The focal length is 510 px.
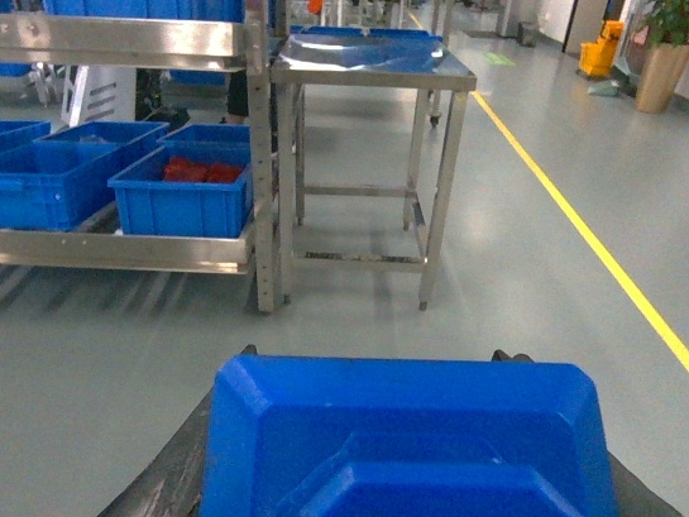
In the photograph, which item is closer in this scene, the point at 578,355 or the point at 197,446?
the point at 197,446

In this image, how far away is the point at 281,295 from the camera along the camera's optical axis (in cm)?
181.3

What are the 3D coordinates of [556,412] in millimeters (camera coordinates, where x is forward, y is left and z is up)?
(63, -26, -19)

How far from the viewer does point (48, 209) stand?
141.6 cm

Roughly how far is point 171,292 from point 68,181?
0.554 m

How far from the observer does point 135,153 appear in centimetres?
186.2

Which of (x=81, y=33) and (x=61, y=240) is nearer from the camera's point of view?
(x=81, y=33)

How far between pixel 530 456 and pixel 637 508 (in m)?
0.017

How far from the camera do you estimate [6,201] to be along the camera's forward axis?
55.35 inches

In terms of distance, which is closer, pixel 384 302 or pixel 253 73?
pixel 253 73

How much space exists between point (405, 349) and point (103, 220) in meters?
1.012

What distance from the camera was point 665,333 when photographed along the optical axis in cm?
176.2

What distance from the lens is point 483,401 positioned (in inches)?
2.54

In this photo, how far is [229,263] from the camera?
1.445 meters

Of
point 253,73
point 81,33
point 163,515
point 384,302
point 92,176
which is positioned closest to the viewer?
point 163,515

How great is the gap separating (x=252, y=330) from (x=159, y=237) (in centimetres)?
44.6

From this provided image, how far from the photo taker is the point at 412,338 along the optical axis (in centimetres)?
167.9

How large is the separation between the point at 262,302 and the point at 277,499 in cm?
165.6

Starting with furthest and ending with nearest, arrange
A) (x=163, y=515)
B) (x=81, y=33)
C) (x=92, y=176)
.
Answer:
(x=92, y=176) → (x=81, y=33) → (x=163, y=515)

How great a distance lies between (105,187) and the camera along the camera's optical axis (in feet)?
5.337

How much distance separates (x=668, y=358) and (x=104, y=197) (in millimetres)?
1882

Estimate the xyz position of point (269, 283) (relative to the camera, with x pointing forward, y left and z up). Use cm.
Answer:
(165.3, 24.3, -8.2)

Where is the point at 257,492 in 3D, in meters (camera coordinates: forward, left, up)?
(0.061, 0.011, -0.028)
